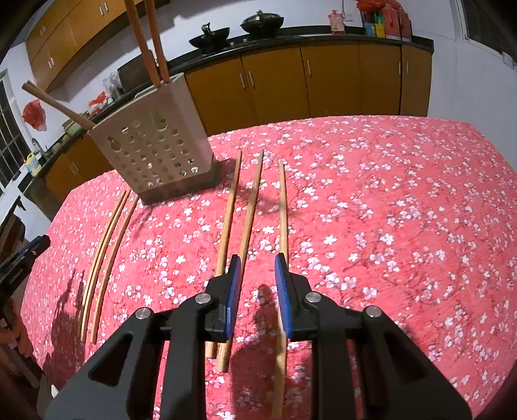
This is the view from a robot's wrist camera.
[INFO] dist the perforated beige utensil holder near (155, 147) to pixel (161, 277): 14.3 cm.
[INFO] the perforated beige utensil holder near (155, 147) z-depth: 19.9 cm.
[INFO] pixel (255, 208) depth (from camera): 21.2 cm.
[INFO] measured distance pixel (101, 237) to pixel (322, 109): 143.6 cm.
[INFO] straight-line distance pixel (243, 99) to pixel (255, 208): 120.9 cm.
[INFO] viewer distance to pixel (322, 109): 123.8 cm.
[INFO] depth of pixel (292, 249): 17.0 cm.
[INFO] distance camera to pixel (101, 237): 23.7 cm.
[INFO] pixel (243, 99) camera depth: 117.6 cm.
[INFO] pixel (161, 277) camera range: 17.8 cm.
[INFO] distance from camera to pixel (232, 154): 29.4 cm.
